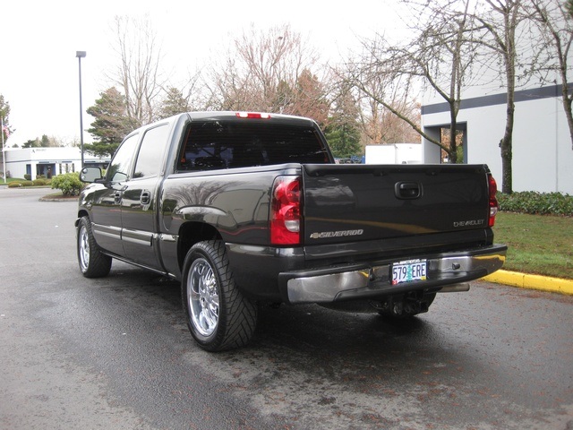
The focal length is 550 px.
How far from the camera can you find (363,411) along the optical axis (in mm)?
3375

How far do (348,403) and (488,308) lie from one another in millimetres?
2922

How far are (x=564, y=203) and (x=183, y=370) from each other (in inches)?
442

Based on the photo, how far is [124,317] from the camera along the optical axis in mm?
5582

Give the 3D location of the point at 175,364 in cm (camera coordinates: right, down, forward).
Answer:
(-86, 115, 425)

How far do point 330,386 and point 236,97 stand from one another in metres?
25.5

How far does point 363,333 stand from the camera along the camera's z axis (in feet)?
16.3

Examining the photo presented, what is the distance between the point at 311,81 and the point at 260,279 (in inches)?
1079

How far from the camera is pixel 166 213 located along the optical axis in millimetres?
5059

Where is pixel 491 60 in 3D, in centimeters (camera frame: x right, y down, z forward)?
(626, -473, 1694)

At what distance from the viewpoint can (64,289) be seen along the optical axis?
6.91m

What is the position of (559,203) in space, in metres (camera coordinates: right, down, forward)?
(6.27, -0.26, 12.74)

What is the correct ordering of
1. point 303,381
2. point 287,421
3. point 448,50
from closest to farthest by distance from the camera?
1. point 287,421
2. point 303,381
3. point 448,50

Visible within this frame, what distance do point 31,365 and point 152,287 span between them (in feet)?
9.19

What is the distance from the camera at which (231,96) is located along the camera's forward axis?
28297 millimetres

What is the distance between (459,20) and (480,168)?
901cm

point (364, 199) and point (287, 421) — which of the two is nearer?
point (287, 421)

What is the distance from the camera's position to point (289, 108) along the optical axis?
29312mm

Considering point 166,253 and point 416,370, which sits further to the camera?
point 166,253

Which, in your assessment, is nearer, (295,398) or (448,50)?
(295,398)

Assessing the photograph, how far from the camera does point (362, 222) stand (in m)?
3.92

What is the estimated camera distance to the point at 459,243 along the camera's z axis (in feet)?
14.8

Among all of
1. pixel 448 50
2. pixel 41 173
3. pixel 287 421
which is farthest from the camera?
pixel 41 173
